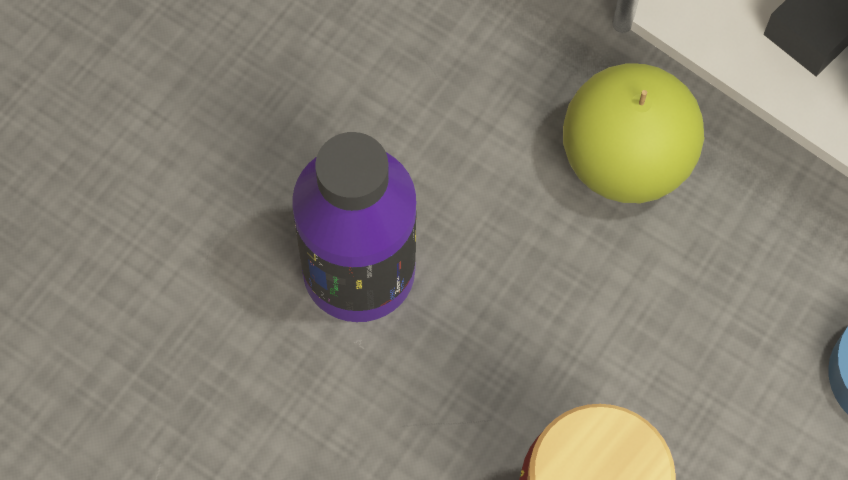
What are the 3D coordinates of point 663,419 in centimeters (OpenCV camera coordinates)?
(11.0, 8.2, 76.0)

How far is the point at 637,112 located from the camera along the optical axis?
75.4cm

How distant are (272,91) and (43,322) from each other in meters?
0.160

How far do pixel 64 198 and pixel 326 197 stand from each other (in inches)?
6.88

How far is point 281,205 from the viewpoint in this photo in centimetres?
80.0

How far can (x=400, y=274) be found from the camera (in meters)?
0.745

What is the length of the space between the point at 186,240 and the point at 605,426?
0.239 meters

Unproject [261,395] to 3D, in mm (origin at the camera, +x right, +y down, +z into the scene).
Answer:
(-75, 71, 762)

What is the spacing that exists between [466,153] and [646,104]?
0.329 feet

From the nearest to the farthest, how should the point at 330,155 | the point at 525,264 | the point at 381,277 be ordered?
the point at 330,155
the point at 381,277
the point at 525,264

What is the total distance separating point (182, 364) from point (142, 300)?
38mm

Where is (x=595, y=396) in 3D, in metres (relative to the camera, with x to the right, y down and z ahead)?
(0.079, 0.072, 0.764)

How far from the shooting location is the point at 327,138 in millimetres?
815

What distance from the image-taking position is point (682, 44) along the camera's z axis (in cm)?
82.8

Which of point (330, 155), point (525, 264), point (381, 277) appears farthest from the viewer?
point (525, 264)

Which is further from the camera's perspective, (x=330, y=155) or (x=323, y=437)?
(x=323, y=437)

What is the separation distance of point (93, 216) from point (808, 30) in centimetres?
35.7

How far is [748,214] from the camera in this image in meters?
0.801

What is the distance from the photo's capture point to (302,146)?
81.3cm

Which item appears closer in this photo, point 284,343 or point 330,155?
point 330,155

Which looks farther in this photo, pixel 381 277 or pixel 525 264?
pixel 525 264

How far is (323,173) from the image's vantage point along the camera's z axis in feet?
2.233

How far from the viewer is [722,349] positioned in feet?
2.538
